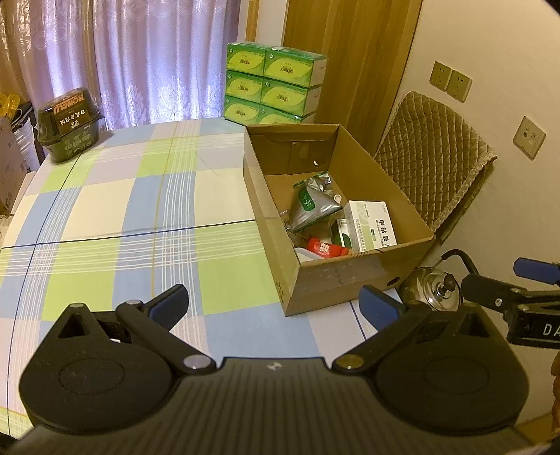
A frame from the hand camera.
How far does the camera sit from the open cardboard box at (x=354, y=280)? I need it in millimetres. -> 327 millimetres
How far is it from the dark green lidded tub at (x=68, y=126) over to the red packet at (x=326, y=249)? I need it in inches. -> 27.3 inches
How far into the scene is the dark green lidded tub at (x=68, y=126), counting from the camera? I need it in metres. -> 0.491 metres
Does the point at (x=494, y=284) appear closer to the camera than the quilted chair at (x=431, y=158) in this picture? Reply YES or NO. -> YES
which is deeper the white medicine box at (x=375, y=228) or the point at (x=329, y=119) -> The point at (x=329, y=119)
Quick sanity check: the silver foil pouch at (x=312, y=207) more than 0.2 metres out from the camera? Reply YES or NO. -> YES
